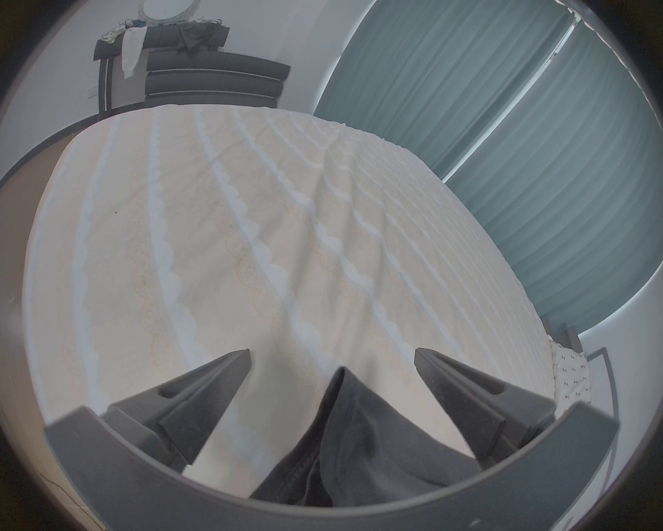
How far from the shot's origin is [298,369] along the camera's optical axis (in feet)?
0.373

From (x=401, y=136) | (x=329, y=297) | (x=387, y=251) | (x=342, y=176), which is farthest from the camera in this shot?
(x=401, y=136)

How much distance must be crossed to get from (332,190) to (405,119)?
1523 mm

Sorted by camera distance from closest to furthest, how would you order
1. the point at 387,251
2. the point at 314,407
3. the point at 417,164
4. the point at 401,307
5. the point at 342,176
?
the point at 314,407, the point at 401,307, the point at 387,251, the point at 342,176, the point at 417,164

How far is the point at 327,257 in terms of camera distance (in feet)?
0.583

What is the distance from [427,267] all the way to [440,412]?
0.198m

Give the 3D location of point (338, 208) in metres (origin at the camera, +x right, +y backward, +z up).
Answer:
(0.009, -0.230, 0.076)

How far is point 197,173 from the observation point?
0.162m

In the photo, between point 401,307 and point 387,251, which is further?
point 387,251

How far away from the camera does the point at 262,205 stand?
18.0cm

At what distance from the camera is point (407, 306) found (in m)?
0.193

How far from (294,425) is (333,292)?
0.354 ft

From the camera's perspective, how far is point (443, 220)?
444 millimetres

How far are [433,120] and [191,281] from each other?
5.485 feet

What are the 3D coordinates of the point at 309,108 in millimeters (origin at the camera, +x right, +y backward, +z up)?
(-237, -1573, 1730)

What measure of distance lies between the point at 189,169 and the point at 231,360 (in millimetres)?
216

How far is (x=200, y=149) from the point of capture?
0.185m

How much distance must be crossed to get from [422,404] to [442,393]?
4.53 inches

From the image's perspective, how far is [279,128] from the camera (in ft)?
1.022

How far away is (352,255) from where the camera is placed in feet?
0.637

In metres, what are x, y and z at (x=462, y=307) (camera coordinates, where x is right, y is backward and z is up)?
(0.219, -0.252, -0.070)

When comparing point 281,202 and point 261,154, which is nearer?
point 281,202

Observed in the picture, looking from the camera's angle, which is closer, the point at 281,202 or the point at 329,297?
the point at 329,297
